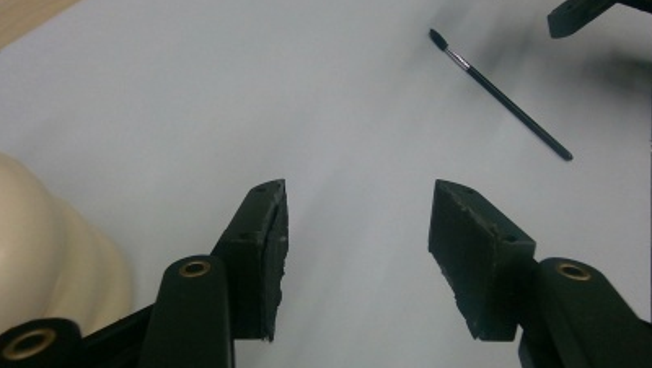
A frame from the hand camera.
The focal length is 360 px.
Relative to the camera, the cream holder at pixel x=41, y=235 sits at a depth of 4.8 inches.
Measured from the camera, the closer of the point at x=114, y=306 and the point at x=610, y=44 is the point at x=114, y=306.
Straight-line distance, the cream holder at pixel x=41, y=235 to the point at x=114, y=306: 2.6 inches.
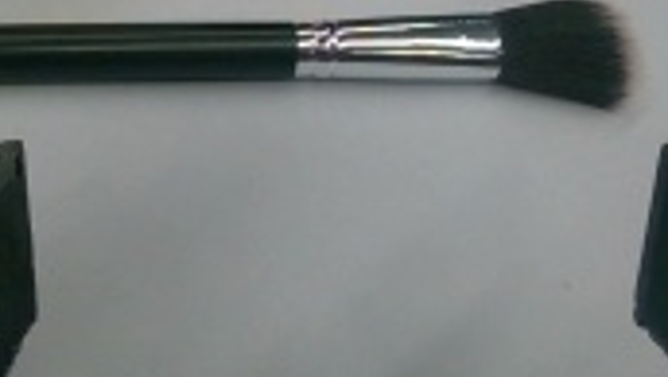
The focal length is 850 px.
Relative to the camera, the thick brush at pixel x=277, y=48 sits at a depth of 7.1 inches.
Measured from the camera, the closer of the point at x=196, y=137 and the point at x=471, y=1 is the point at x=196, y=137.
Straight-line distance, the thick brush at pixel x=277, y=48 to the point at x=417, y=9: 1.7 inches.
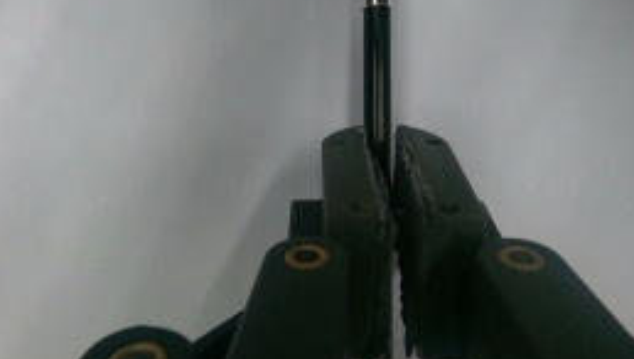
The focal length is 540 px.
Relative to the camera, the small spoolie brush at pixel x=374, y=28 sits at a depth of 4.2 inches.
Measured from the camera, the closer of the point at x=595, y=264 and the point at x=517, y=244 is the point at x=517, y=244.
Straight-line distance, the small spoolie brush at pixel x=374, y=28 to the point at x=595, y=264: 2.6 inches.
